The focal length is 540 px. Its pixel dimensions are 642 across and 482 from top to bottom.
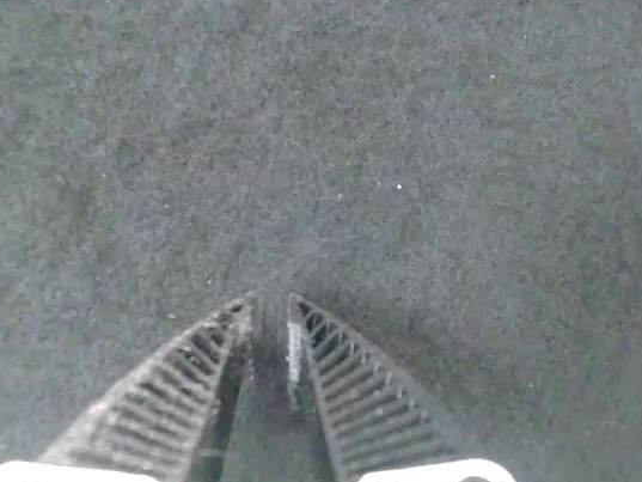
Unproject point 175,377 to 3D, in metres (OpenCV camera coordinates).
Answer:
(-0.026, 0.024, 0.097)

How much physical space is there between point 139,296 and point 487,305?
0.289ft

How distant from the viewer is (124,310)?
0.426 ft

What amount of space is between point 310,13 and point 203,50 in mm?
29

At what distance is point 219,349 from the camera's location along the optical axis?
0.349 ft

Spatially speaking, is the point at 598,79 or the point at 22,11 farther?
the point at 598,79

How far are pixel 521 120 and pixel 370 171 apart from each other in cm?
4.3

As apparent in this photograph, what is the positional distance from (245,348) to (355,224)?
43mm

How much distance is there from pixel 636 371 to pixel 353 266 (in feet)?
0.266

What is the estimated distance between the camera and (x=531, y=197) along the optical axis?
0.146 m

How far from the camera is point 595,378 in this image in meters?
0.146

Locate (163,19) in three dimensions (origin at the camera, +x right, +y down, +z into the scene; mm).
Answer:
(-39, -55, 134)

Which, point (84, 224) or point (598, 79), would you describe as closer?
point (84, 224)

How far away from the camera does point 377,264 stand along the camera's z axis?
0.139 m

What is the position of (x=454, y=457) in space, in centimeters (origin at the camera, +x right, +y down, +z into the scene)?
(2.0, 3.2, 8.3)

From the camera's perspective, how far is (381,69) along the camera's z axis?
0.141 metres

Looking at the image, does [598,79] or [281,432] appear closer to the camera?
[281,432]

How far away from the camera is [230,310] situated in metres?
0.118

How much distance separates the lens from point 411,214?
14.1cm

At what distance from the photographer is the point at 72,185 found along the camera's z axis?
0.129 m

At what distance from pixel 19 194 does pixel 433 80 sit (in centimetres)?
10.7
